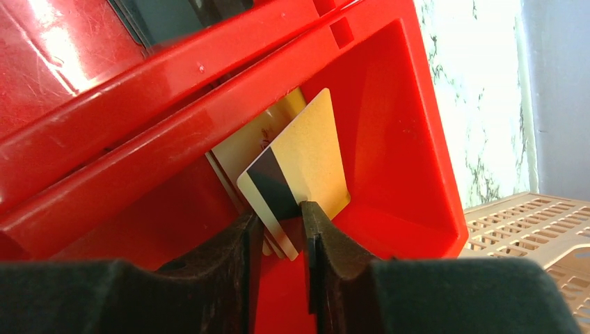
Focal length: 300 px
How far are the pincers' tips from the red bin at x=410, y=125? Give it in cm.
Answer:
7.0 cm
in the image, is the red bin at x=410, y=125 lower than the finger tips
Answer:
no
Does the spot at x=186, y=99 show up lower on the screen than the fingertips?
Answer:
no
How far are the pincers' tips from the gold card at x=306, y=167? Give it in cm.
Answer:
2.2 cm
